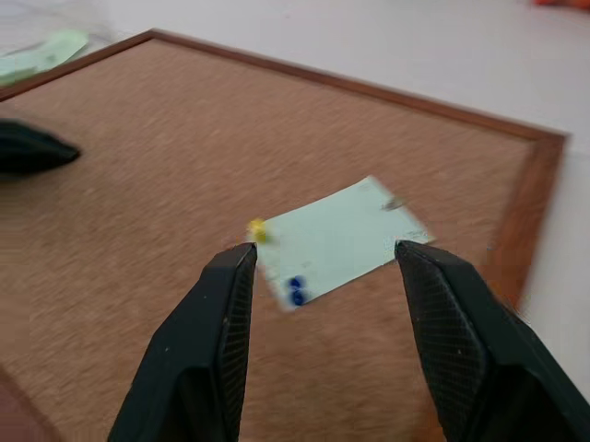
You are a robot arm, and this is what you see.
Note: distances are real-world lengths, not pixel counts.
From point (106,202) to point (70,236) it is 1 inch.
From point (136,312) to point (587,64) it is 16 inches.
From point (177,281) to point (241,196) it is 2 inches.
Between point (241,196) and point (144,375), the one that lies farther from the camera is point (241,196).
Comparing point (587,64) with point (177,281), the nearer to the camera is point (177,281).
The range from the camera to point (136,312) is 6 inches.
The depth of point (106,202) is 8 inches.
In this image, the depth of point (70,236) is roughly 7 inches.
